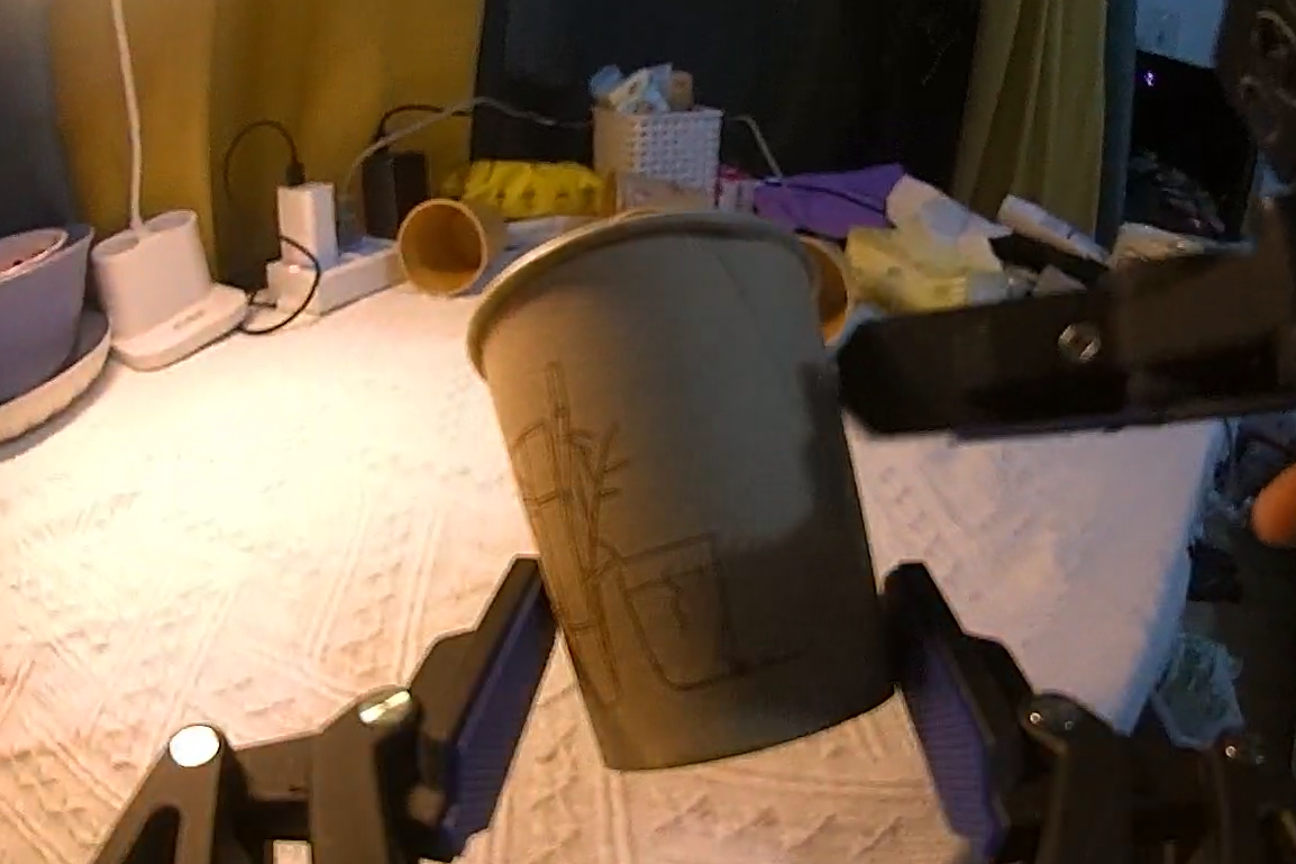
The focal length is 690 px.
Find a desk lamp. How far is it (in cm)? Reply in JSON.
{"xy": [166, 308], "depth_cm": 35.8}
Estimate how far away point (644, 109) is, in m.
0.590
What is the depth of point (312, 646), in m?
0.185
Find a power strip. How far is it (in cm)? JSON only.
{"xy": [366, 267], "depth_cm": 45.0}
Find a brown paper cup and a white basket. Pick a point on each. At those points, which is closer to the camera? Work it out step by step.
Brown paper cup: at (653, 364), depth ~ 10.0 cm
White basket: at (665, 146), depth ~ 59.3 cm
Depths: 10.0 < 59.3
Answer: brown paper cup
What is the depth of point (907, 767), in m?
0.173
